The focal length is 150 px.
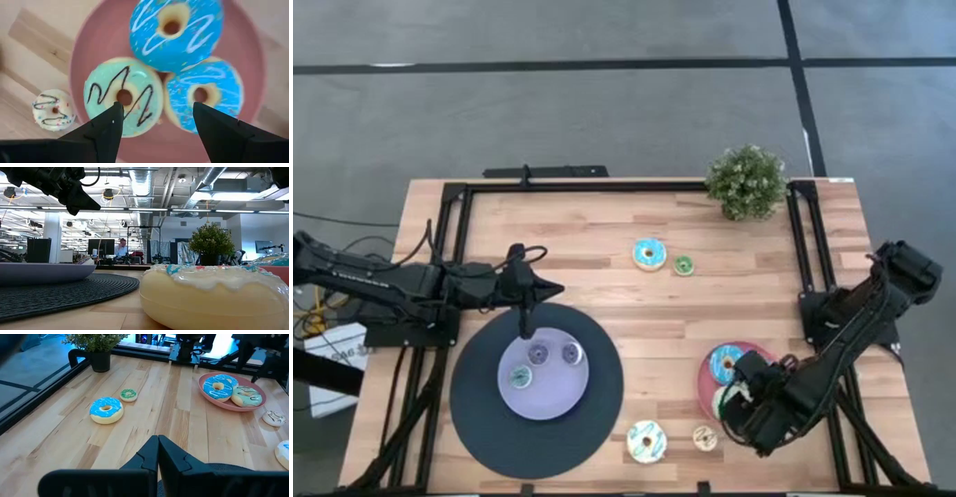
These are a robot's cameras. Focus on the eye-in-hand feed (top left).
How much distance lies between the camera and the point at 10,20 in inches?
6.75

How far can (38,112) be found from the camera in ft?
0.548

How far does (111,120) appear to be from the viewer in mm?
77

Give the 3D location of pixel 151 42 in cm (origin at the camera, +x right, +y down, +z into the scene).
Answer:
(0.6, -3.3, 12.2)

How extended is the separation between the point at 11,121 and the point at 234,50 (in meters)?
0.280

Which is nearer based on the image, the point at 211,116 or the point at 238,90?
the point at 211,116

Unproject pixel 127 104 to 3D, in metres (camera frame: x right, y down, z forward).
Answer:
(-0.017, 0.021, 0.141)

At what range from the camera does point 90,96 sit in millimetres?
138

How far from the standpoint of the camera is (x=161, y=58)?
123 mm

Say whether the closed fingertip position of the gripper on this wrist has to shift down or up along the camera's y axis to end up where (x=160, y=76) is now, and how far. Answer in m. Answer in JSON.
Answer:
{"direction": "up", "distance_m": 0.024}

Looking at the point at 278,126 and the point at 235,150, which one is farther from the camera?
the point at 278,126

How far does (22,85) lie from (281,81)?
1.030ft

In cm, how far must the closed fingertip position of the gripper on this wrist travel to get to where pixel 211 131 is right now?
3.9

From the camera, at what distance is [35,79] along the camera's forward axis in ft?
0.585

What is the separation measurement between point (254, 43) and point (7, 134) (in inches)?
12.03

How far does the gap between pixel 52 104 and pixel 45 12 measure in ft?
0.355

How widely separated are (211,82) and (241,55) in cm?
5.6

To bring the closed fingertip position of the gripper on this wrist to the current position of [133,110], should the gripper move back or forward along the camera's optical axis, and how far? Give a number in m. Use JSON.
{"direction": "forward", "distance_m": 0.029}

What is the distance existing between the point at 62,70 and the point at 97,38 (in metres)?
0.058

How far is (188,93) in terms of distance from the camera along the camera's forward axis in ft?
0.435

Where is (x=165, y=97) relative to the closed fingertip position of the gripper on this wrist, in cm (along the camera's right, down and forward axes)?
(0.9, -0.4, 3.0)

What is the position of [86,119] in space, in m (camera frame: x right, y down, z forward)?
(-0.066, 0.042, 0.165)

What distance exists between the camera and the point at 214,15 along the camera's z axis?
10.9cm

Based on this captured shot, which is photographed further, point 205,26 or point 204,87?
point 204,87

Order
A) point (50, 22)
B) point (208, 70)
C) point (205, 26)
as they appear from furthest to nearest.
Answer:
1. point (50, 22)
2. point (208, 70)
3. point (205, 26)

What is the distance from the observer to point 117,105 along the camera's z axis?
3.99 inches

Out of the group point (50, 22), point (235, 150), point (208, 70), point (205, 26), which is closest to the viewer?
point (235, 150)
